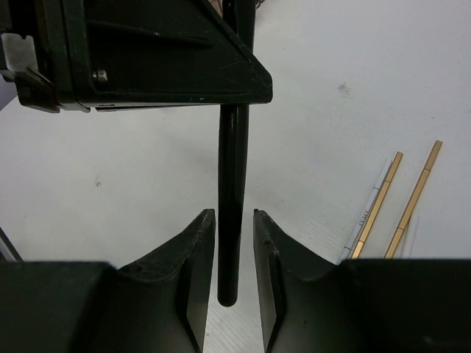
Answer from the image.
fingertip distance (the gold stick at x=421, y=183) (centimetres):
25
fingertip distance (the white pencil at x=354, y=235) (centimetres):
20
